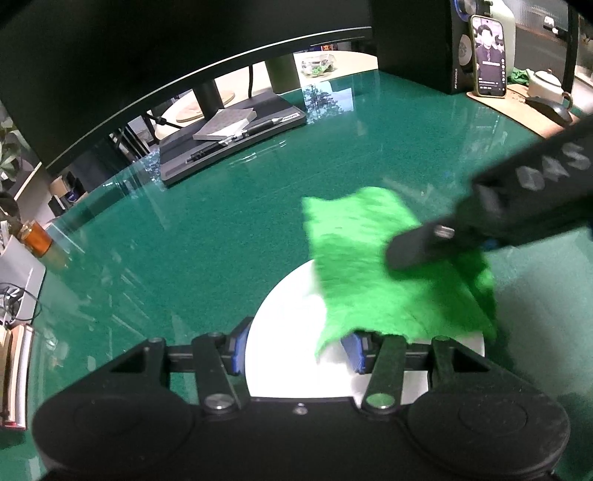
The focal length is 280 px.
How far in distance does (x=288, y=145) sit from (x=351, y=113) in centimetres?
11.9

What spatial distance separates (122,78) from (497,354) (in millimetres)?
467

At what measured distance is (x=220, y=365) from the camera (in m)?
0.078

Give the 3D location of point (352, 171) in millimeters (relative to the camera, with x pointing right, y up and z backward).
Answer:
(54, 88, -279)

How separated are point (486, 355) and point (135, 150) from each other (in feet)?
8.269

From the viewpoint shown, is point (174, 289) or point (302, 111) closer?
point (174, 289)

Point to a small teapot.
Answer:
(545, 85)

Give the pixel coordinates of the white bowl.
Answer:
(289,333)

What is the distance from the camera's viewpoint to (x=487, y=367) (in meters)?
0.065

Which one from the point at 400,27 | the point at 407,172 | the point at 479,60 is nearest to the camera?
the point at 407,172

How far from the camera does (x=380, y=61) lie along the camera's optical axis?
0.472m

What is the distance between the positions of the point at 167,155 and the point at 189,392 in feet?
1.155

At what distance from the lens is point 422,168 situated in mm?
263

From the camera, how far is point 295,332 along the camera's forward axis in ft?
0.428

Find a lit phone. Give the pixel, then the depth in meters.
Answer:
(489, 56), 0.295 meters

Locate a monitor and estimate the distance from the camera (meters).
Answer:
(148, 56), 0.234 meters

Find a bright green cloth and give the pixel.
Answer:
(371, 259)

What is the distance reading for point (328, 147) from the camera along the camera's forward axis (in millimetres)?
318

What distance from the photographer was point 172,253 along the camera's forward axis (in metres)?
0.256

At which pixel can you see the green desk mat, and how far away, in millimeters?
(222, 241), 251 millimeters

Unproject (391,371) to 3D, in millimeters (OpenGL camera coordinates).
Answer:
(26, -34, -72)

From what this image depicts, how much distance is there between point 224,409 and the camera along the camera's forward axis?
5.7cm

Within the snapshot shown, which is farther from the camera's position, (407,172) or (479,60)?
(479,60)
